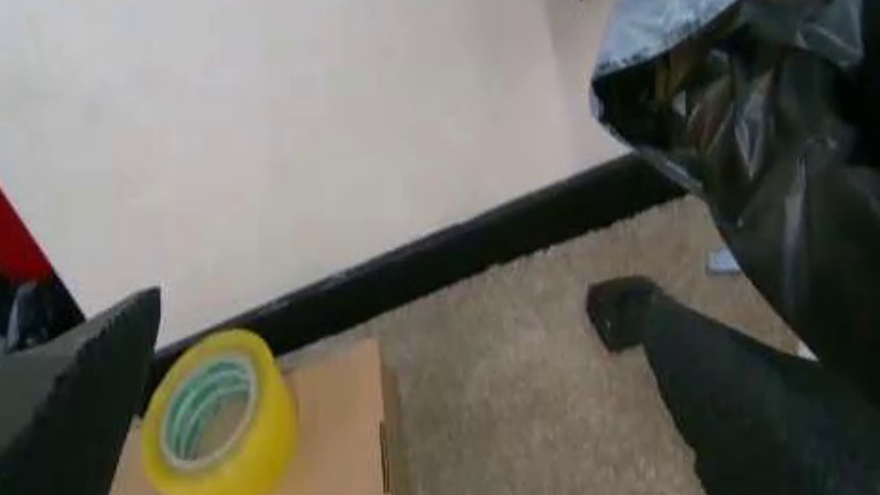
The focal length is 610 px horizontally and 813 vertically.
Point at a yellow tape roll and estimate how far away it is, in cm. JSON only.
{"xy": [212, 460], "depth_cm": 45.6}
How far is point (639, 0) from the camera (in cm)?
27.9
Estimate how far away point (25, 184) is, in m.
0.52
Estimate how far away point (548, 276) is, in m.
0.57
